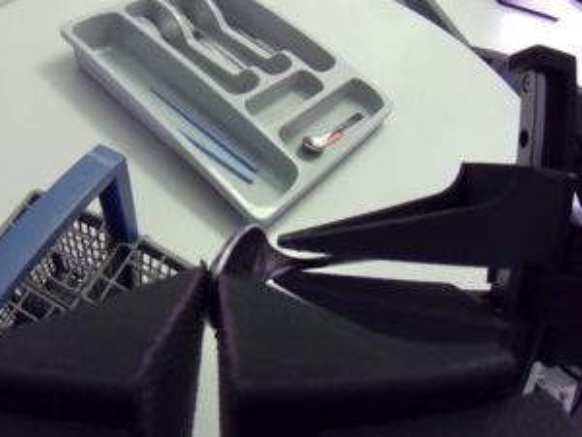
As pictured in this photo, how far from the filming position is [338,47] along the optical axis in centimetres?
67.6

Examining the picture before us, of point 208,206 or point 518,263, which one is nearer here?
point 518,263

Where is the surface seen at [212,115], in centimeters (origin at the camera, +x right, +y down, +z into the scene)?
(-9.0, -11.9, 49.2)

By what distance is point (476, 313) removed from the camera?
127 mm

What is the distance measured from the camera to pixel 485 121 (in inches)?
26.46

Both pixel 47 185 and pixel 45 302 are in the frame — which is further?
pixel 47 185

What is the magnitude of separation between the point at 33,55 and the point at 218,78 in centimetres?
26.2

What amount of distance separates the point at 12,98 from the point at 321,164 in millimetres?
381

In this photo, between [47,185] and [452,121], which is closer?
[47,185]

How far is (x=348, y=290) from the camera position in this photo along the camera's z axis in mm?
133

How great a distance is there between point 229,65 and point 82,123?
0.220 m

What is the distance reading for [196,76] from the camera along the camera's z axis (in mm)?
475

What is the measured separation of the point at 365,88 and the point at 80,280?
0.457 meters

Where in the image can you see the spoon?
(241, 247)

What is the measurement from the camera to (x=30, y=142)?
41.9 cm

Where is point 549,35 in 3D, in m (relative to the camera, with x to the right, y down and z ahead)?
(0.795, -0.498, 1.065)

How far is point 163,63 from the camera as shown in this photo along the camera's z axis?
49.6 centimetres

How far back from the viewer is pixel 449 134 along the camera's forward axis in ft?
2.033
